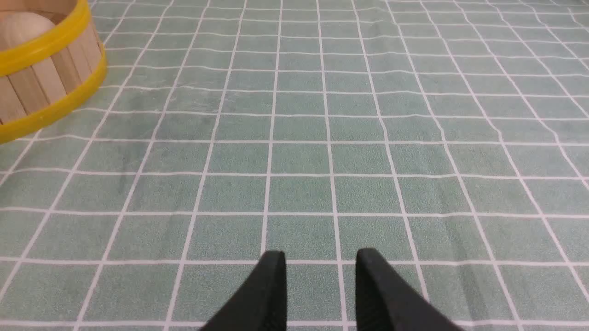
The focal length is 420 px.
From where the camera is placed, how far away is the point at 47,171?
28.0 cm

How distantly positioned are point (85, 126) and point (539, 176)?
1.070 feet

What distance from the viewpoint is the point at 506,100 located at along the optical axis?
34.8cm

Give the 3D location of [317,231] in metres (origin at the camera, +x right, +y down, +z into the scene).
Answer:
(0.014, 0.036, 0.246)

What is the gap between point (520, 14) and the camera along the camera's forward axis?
1.557 feet

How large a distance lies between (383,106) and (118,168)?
206mm

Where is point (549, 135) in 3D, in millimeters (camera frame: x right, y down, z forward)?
(192, -27, 314)

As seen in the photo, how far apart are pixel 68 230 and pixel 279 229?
123 millimetres

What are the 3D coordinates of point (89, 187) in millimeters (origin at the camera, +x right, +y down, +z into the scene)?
(-131, 11, 269)

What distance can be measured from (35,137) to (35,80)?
4.1cm

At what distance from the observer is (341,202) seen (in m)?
0.262

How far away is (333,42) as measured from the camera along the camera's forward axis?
16.62 inches

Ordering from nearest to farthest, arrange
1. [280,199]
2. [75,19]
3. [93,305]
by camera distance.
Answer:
[93,305] < [280,199] < [75,19]

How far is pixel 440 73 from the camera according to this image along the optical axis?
1.243ft

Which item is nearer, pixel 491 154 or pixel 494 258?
pixel 494 258

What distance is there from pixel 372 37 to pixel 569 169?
225 millimetres

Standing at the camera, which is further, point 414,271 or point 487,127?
point 487,127

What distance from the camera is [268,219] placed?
0.827 feet

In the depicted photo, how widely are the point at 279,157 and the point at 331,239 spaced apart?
0.078 metres

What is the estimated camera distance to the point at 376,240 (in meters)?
0.241

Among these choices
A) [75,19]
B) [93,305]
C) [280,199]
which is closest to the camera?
[93,305]

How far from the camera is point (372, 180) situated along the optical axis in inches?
10.91

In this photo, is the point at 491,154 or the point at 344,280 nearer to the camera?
the point at 344,280
